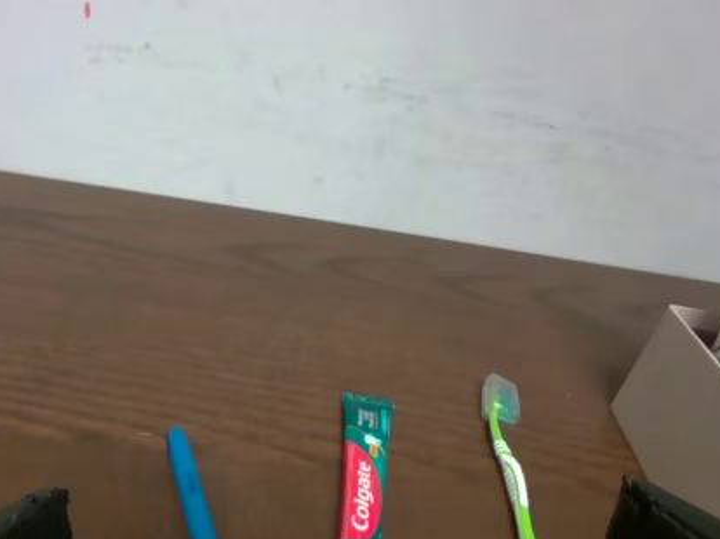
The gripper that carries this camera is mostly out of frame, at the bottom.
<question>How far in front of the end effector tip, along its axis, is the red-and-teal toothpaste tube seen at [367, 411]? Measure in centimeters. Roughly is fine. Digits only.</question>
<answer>22</answer>
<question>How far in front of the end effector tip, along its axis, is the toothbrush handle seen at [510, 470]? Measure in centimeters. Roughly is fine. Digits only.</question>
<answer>19</answer>
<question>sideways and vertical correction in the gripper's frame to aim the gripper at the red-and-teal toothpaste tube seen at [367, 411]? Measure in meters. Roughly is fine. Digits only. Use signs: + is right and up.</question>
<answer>[+0.02, -0.14]</answer>
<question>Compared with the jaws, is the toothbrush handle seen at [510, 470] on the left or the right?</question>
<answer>right</answer>
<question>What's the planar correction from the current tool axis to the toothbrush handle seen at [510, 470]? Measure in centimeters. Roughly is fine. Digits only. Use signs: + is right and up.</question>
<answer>[+11, -16]</answer>
